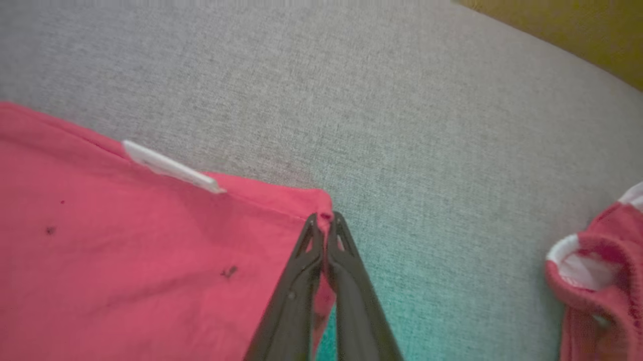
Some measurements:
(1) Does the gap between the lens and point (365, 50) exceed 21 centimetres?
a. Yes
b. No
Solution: b.
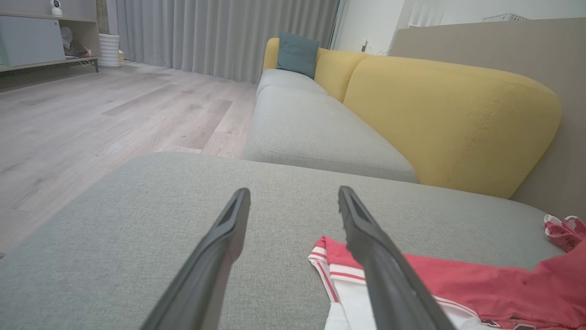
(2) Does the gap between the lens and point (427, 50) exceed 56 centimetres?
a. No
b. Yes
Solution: b.
